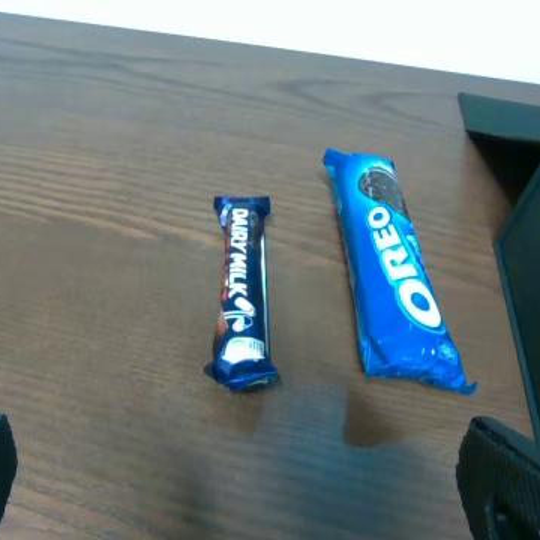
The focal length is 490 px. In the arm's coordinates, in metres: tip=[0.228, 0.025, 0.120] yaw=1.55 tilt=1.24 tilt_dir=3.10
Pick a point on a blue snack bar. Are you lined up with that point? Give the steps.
Blue snack bar: at (407, 350)
Spot straight below the gripper: below the picture
Gap right in the picture ≈ 0.094 m
Gap up in the picture ≈ 0.098 m
Picture right, in the arm's axes = (cos(yaw), sin(yaw)) = (cos(1.55), sin(1.55)) = (0.021, 1.000)
Picture up, in the arm's axes = (-sin(yaw), cos(yaw)) = (-1.000, 0.021)
Move = gap right × picture right + gap up × picture up = 0.094 × (0.021, 1.000) + 0.098 × (-1.000, 0.021) = (-0.096, 0.096) m
Goal = tip + move = (0.228, 0.025) + (-0.096, 0.096) = (0.132, 0.121) m
Distance to move = √((-0.096)² + 0.096²) = 0.136 m
Lined up (within 0.02 m)? 0.136 ≥ 0.02, so no
